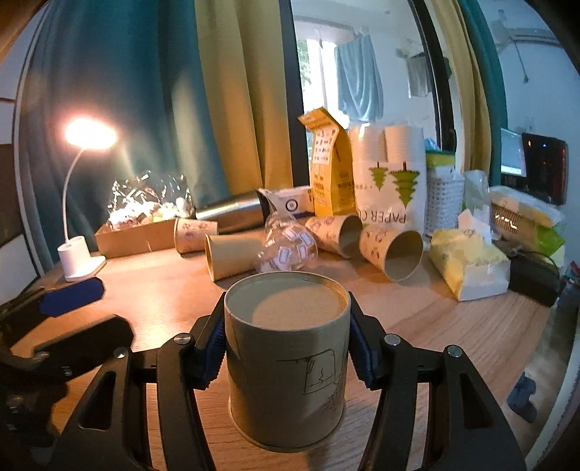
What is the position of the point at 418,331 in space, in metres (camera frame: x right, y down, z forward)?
(0.134, 0.096, 0.184)

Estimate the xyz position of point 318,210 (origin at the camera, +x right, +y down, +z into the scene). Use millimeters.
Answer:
(79, -68, 556)

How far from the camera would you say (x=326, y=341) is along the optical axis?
70mm

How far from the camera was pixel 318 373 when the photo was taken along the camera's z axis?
0.071 metres

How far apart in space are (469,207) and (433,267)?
0.178 meters

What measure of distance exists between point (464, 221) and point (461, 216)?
23 millimetres

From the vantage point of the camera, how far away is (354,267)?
1.055ft

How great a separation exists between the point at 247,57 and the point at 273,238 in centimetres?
43.2

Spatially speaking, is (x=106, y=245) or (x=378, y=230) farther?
(x=106, y=245)

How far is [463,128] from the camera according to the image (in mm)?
693

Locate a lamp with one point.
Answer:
[78, 254]

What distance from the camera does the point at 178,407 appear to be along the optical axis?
4.4 cm

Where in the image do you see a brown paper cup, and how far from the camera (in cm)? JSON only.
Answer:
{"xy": [286, 366], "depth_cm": 6.9}

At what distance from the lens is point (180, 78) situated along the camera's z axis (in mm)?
365

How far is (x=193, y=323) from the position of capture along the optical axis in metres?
0.232

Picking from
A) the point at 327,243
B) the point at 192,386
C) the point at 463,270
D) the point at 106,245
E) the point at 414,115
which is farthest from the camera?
the point at 414,115

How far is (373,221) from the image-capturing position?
0.385 m

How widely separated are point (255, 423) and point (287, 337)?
0.202 feet

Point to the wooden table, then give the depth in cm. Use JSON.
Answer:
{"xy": [453, 319], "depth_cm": 18.3}

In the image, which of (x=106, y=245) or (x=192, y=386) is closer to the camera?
(x=192, y=386)
